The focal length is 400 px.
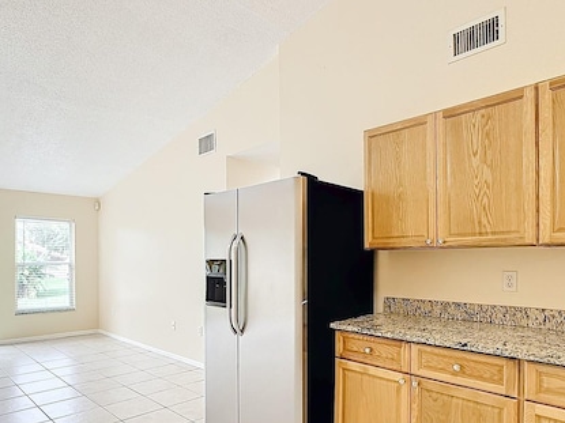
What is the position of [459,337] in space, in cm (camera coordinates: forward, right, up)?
(190, 83, -61)

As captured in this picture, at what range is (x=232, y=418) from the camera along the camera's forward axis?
256 centimetres

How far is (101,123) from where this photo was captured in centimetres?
437

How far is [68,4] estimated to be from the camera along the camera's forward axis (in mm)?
2775

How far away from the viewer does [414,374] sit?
197 centimetres

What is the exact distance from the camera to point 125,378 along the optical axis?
404 cm

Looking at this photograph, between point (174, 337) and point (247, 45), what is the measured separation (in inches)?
137

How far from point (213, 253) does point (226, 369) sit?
32.2 inches

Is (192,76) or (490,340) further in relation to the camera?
(192,76)

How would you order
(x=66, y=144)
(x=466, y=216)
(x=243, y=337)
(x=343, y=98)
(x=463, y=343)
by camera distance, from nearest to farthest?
(x=463, y=343)
(x=466, y=216)
(x=243, y=337)
(x=343, y=98)
(x=66, y=144)

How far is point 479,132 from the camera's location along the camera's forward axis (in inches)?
84.4

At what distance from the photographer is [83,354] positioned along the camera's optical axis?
16.7 feet

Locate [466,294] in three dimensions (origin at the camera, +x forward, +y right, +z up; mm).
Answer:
(2390, 1070, -500)

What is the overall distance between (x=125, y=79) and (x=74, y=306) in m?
4.41

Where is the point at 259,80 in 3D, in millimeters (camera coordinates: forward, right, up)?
(4014, -246, 1255)

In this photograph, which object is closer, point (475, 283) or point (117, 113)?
point (475, 283)

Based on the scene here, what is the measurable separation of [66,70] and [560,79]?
11.4 ft

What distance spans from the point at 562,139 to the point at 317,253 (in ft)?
4.12

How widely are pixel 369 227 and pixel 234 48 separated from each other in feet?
6.75

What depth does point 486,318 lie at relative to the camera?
2283 millimetres

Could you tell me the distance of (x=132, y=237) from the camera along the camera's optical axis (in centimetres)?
578

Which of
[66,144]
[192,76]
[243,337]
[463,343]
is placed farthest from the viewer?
[66,144]

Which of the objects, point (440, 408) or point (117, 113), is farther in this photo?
point (117, 113)
